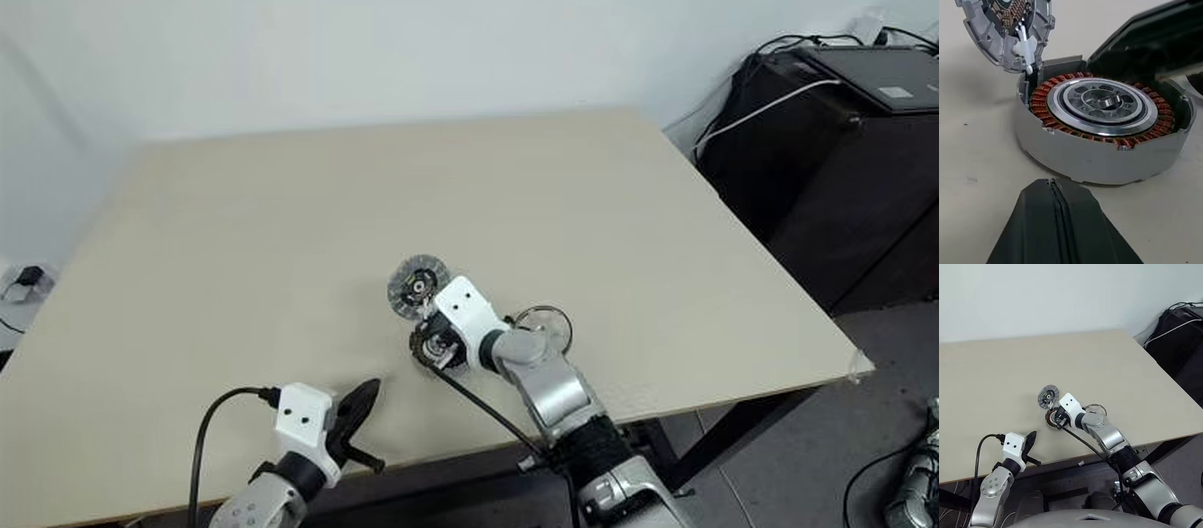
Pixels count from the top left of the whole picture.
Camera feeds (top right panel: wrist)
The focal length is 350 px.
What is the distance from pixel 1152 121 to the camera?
0.185 metres

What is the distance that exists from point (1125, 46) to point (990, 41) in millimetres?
65

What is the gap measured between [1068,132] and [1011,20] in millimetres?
73

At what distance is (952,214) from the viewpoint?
0.144 metres

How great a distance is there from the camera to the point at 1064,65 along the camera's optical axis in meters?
0.218

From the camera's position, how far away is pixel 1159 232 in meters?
0.155

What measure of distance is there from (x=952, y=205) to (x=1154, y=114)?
110mm

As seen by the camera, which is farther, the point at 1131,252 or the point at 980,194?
the point at 980,194

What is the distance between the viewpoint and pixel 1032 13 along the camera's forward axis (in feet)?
0.701

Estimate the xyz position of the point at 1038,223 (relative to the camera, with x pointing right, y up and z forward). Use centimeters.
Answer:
(-0.7, -1.9, 7.0)

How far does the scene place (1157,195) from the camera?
17.4 cm

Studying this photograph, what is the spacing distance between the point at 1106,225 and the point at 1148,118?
120 millimetres

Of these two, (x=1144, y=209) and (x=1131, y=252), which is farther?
(x=1144, y=209)

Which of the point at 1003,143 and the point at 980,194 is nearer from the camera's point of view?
the point at 980,194

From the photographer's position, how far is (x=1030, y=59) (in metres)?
0.203

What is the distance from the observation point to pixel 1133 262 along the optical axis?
67mm

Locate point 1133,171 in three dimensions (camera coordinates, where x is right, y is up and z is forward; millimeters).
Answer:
(29, -19, 170)
